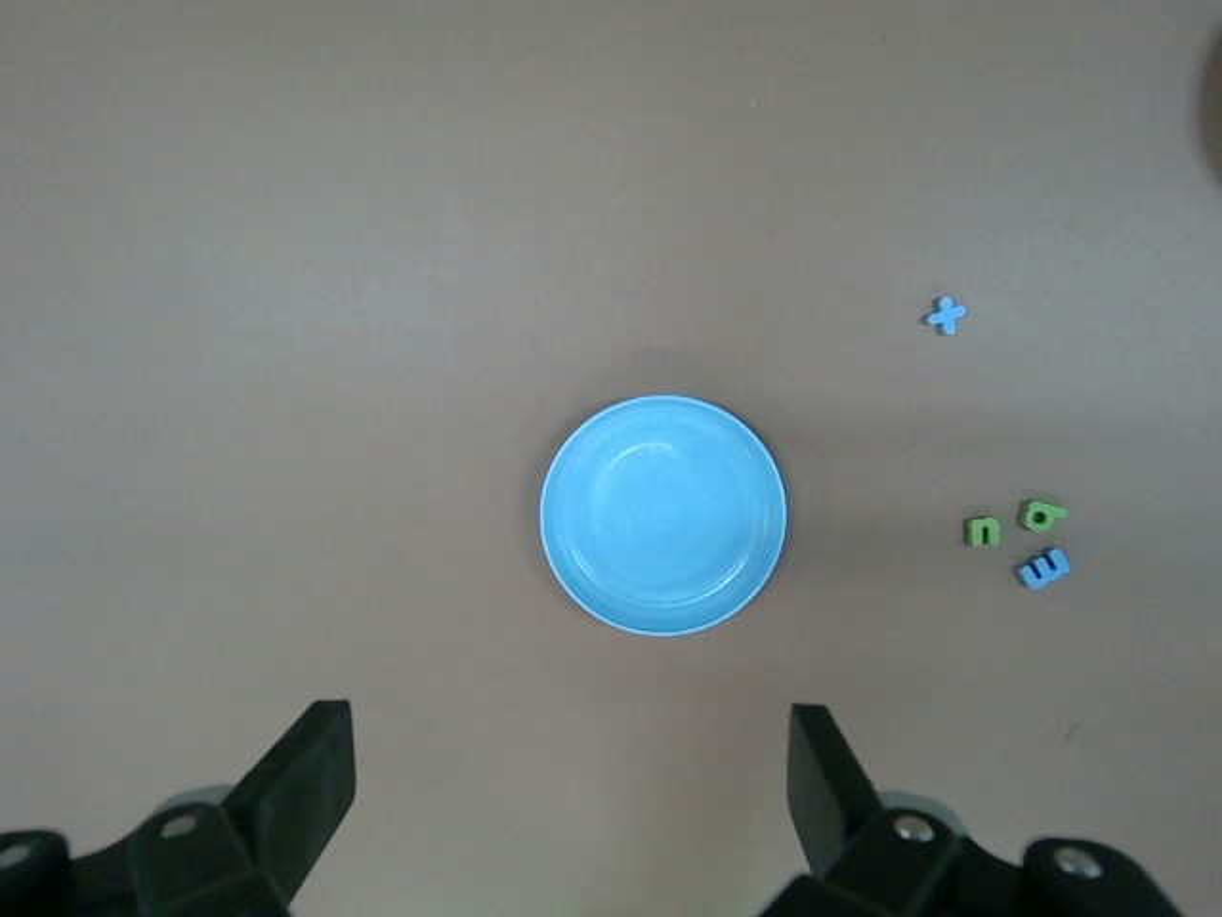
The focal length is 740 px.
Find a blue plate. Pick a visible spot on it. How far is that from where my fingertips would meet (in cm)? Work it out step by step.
Where the fingertips would meet: at (570, 746), depth: about 16.4 cm
Blue plate: at (665, 514), depth: about 62.0 cm
Ahead = object depth - fingertip depth = 62.0 - 16.4 = 45.6 cm
Right of the fingertips: about 5.1 cm
Down from the fingertips: about -2.2 cm
Straight-line distance = sqrt(ahead^2 + right^2 + down^2) = sqrt(45.6^2 + 5.1^2 + (-2.2)^2) = 45.9 cm
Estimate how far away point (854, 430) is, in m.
0.611
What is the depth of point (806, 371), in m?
0.605
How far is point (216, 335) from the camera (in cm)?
61.0
